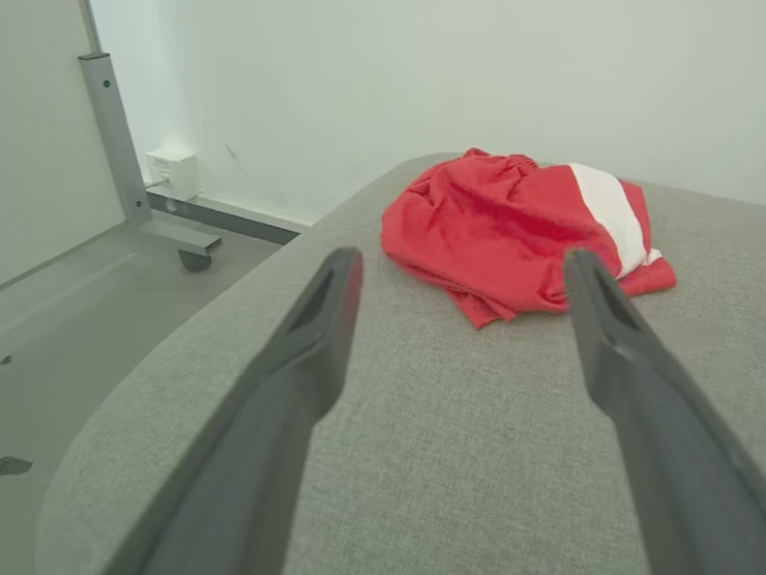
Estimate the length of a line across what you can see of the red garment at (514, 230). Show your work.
True span ≈ 19.6 cm
Edges: (391, 258), (644, 202)
Span in pixels = √((644 - 391)² + (258 - 202)²) = 259 px
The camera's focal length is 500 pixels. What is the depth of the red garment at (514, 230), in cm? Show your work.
Depth = focal length · true span / span in pixels = 500 · 19.6 / 259 = 37.8 cm
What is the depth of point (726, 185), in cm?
65.9
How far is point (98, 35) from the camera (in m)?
0.871
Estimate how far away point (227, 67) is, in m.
0.862
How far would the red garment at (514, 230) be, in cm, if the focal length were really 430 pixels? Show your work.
Depth = focal length · true span / span in pixels = 430 · 19.6 / 259 = 32.5 cm
